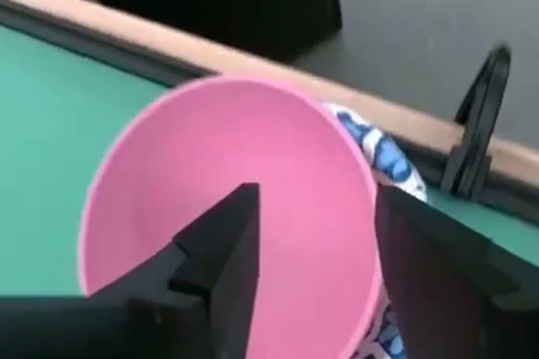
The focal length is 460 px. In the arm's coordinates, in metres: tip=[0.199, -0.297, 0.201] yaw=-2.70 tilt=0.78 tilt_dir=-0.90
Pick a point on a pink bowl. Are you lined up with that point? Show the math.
Pink bowl: pixel (181, 195)
Where the gripper would land if it went straight down: (357, 276)
Offset right in the image: about -0.095 m
Offset up in the image: about 0.040 m
Image right, in the arm's axes = (cos(yaw), sin(yaw)) = (cos(-2.70), sin(-2.70)) = (-0.904, -0.427)
Image up, in the arm's axes = (-sin(yaw), cos(yaw)) = (0.427, -0.904)
Move = offset right * image right + offset up * image up = -0.095 * (-0.904, -0.427) + 0.040 * (0.427, -0.904) = (0.103, 0.004) m
Goal = tip + move = (0.199, -0.297) + (0.103, 0.004) = (0.302, -0.293) m
Length of the move = sqrt(0.103^2 + 0.004^2) = 0.103 m
Lined up (within 0.02 m)? 0.103 >= 0.02, so no
